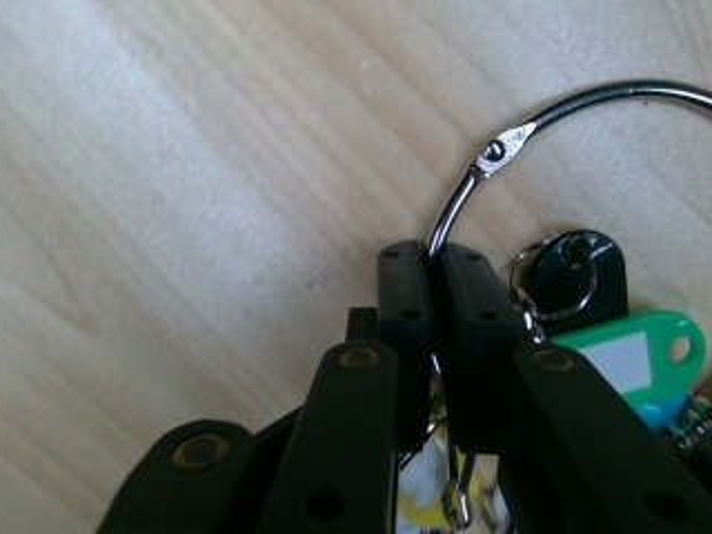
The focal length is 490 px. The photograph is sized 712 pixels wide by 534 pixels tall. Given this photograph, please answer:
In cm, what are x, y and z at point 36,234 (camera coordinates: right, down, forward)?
(-6.7, -0.7, 10.6)

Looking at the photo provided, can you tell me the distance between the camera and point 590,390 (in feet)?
0.200

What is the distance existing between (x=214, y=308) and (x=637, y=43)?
104 millimetres

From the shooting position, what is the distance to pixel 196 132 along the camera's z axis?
99 mm

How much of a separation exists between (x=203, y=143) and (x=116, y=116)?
1.7cm

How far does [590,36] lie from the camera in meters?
0.091

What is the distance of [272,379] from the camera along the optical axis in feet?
0.380

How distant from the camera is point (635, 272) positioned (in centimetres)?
10.6

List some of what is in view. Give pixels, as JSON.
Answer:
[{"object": "big silver metal key ring", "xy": [686, 123]}]

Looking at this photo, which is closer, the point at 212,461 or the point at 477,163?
the point at 212,461

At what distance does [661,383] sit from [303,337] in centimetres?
8.3

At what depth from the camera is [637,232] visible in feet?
0.338

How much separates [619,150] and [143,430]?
12.7 cm

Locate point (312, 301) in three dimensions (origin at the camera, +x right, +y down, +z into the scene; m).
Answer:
(-0.009, 0.008, 0.110)

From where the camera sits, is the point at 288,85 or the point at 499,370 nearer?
the point at 499,370

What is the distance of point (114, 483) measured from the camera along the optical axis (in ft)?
0.414

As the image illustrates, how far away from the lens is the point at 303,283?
4.27 inches
